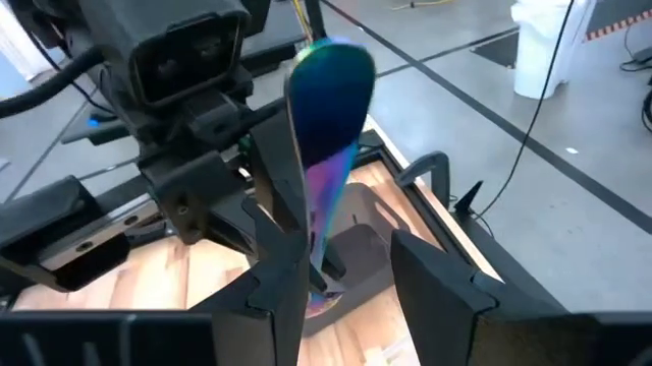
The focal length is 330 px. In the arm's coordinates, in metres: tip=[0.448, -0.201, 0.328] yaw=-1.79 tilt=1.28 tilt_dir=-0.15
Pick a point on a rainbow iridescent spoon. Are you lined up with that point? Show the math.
Rainbow iridescent spoon: pixel (329, 82)
Spot straight below the gripper: (355, 240)
Offset right in the image: about 0.003 m
Offset up in the image: about 0.004 m
Image right, in the arm's axes = (cos(yaw), sin(yaw)) = (cos(-1.79), sin(-1.79)) = (-0.217, -0.976)
Image up, in the arm's axes = (-sin(yaw), cos(yaw)) = (0.976, -0.217)
Move = offset right * image right + offset up * image up = 0.003 * (-0.217, -0.976) + 0.004 * (0.976, -0.217) = (0.003, -0.004) m
New position = tip + move = (0.448, -0.201) + (0.003, -0.004) = (0.451, -0.205) m
Length of the move = sqrt(0.003^2 + (-0.004)^2) = 0.005 m
Lined up (within 0.02 m)? 0.005 < 0.02, so yes
